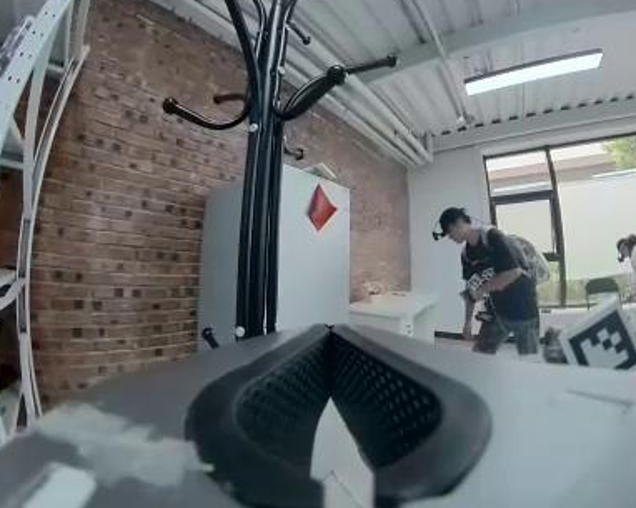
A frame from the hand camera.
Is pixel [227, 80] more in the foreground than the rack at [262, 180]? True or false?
False
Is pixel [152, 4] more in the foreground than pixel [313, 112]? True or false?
True
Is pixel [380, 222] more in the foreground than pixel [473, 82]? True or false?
False
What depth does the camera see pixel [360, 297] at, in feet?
8.0 ft
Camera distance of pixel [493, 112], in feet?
7.8 ft
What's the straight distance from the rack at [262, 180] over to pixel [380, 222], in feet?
8.6 ft
